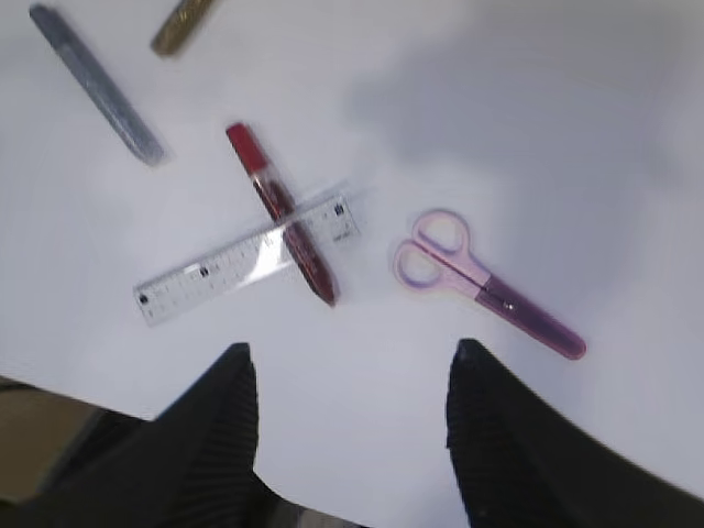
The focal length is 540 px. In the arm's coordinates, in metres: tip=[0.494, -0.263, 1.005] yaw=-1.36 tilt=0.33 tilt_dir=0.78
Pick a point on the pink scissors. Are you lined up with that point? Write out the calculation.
Pink scissors: at (458, 272)
Where the gripper would land: (406, 233)
Gap right in the picture ≈ 0.031 m
Gap up in the picture ≈ -0.022 m
Picture right, in the arm's axes = (cos(yaw), sin(yaw)) = (cos(-1.36), sin(-1.36)) = (0.209, -0.978)
Picture up, in the arm's axes = (-sin(yaw), cos(yaw)) = (0.978, 0.209)
Move = gap right × picture right + gap up × picture up = 0.031 × (0.209, -0.978) + (-0.022) × (0.978, 0.209) = (-0.015, -0.035) m
Goal = tip + move = (0.494, -0.263) + (-0.015, -0.035) = (0.479, -0.298) m
Length of the move = √((-0.015)² + (-0.035)²) = 0.038 m
Lined up (within 0.02 m)? 0.038 ≥ 0.02, so no
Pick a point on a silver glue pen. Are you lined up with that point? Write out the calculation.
Silver glue pen: at (67, 44)
Where the gripper would land: (406, 233)
Gap right in the picture ≈ -0.219 m
Gap up in the picture ≈ 0.117 m
Picture right, in the arm's axes = (cos(yaw), sin(yaw)) = (cos(-1.36), sin(-1.36)) = (0.209, -0.978)
Picture up, in the arm's axes = (-sin(yaw), cos(yaw)) = (0.978, 0.209)
Move = gap right × picture right + gap up × picture up = -0.219 × (0.209, -0.978) + 0.117 × (0.978, 0.209) = (0.069, 0.239) m
Goal = tip + move = (0.494, -0.263) + (0.069, 0.239) = (0.563, -0.024) m
Length of the move = √(0.069² + 0.239²) = 0.249 m
Lined up (within 0.02 m)? 0.249 ≥ 0.02, so no
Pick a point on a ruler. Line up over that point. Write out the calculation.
Ruler: at (250, 259)
Where the gripper would land: (406, 233)
Gap right in the picture ≈ -0.098 m
Gap up in the picture ≈ -0.017 m
Picture right, in the arm's axes = (cos(yaw), sin(yaw)) = (cos(-1.36), sin(-1.36)) = (0.209, -0.978)
Picture up, in the arm's axes = (-sin(yaw), cos(yaw)) = (0.978, 0.209)
Move = gap right × picture right + gap up × picture up = -0.098 × (0.209, -0.978) + (-0.017) × (0.978, 0.209) = (-0.037, 0.092) m
Goal = tip + move = (0.494, -0.263) + (-0.037, 0.092) = (0.457, -0.171) m
Length of the move = √((-0.037)² + 0.092²) = 0.099 m
Lined up already (within 0.02 m)? 0.099 ≥ 0.02, so no
